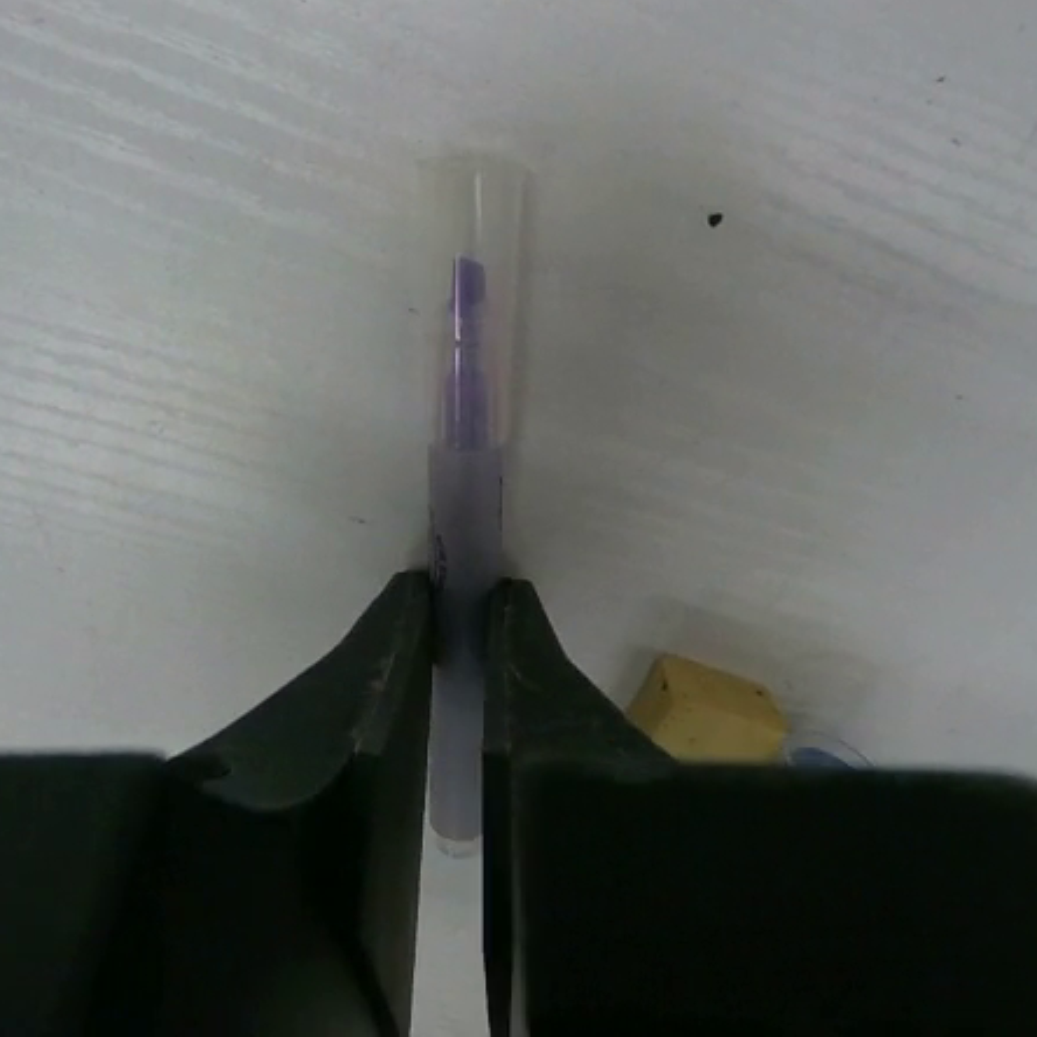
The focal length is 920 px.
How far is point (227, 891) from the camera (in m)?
0.05
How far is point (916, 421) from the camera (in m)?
0.14
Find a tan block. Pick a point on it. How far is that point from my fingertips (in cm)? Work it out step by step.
Where the fingertips would meet: pixel (458, 594), depth ~ 14.9 cm
Tan block: pixel (701, 711), depth ~ 14.7 cm
Forward = object depth - fingertip depth = 14.7 - 14.9 = -0.2 cm
Right of the fingertips ~ 3.9 cm
Down from the fingertips ~ 1.9 cm
Straight-line distance = sqrt(forward**2 + right**2 + down**2) = sqrt((-0.2)**2 + 3.9**2 + 1.9**2) = 4.3 cm
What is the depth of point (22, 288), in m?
0.13
